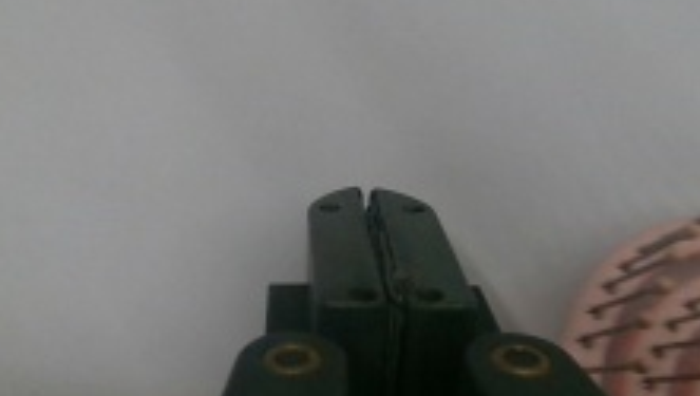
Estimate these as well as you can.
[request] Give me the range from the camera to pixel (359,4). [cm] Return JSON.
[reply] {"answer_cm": 13.1}
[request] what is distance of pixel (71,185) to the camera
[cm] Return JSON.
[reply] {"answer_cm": 11.7}
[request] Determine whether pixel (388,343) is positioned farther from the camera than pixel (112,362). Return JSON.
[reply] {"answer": false}
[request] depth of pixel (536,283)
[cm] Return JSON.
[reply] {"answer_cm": 11.7}
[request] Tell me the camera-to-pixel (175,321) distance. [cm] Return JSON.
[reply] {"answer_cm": 11.1}
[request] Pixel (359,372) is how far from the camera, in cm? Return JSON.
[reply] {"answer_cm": 7.5}
